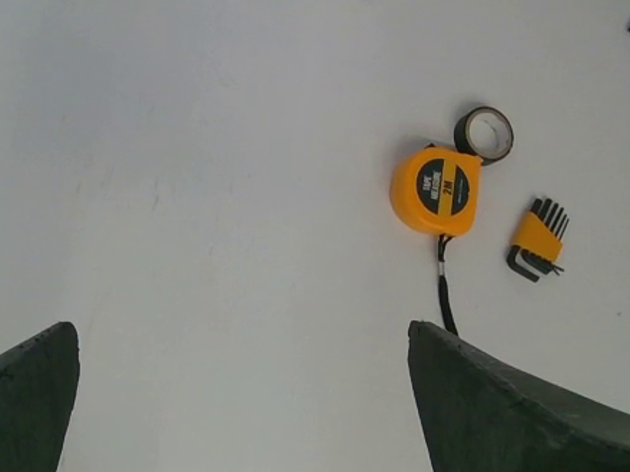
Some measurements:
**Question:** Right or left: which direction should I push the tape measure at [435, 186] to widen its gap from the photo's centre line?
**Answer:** right

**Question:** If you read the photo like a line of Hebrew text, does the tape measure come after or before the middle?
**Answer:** before

